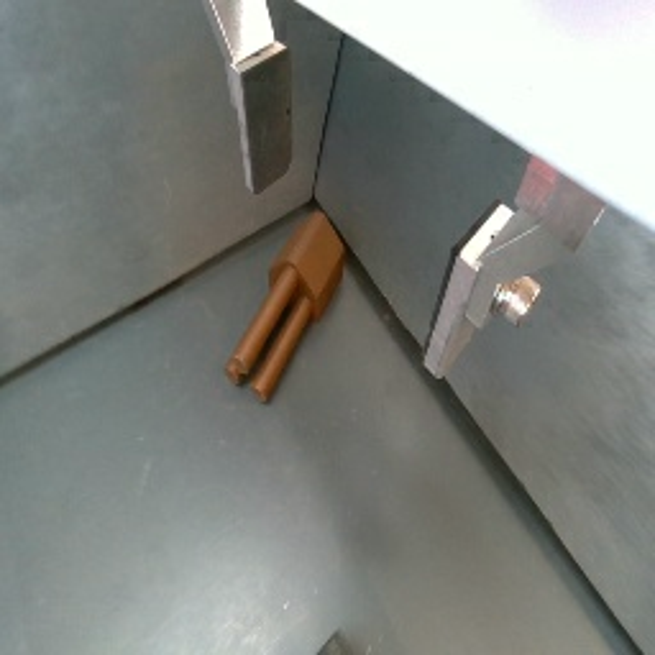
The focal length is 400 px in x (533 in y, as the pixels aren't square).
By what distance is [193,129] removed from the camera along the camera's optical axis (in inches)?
11.04

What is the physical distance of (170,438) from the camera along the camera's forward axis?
9.61 inches

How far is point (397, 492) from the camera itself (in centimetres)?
23.1

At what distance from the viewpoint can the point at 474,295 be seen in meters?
0.11

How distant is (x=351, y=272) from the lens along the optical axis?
0.30 meters

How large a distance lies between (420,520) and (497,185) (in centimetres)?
15.6

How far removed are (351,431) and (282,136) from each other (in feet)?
0.49

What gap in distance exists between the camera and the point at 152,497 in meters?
0.23

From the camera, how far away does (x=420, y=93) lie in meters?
0.28

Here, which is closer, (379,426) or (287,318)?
(379,426)

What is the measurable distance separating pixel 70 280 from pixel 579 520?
32.0cm

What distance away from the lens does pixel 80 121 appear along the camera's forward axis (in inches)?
9.94

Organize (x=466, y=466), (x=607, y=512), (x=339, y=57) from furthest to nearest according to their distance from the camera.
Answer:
(x=339, y=57) > (x=466, y=466) > (x=607, y=512)

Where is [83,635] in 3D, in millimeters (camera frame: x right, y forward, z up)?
(-118, 198, -114)

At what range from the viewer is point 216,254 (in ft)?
0.98

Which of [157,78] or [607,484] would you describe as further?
[157,78]

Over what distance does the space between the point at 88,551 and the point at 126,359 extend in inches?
3.62

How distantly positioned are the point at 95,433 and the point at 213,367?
0.251ft

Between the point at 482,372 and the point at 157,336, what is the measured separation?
213mm

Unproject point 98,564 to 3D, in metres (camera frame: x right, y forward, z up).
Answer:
(-0.118, 0.212, -0.094)

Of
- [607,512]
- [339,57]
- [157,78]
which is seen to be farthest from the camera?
[339,57]

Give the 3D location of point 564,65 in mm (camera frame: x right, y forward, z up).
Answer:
(38, 62, 31)

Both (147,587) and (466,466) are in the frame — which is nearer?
(147,587)
